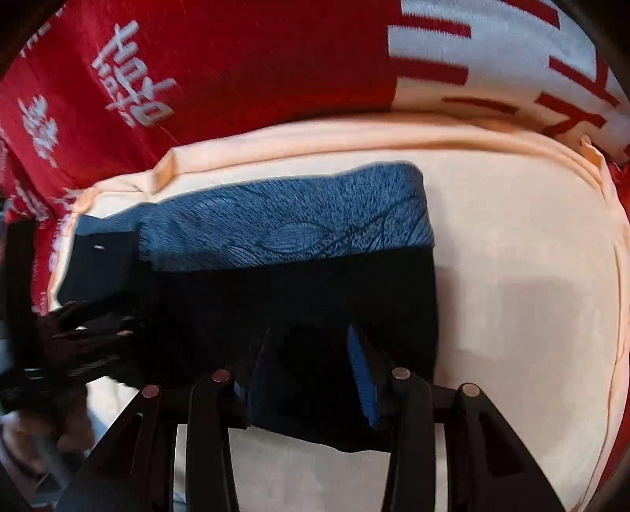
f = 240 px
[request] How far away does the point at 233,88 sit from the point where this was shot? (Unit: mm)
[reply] 156 millimetres.
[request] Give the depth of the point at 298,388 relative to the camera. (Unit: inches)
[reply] 5 inches.
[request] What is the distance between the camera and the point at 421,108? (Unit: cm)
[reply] 16 centimetres.
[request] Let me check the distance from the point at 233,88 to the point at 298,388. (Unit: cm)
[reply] 23 centimetres.
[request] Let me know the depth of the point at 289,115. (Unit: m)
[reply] 0.19 metres.
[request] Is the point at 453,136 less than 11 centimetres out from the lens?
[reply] No.
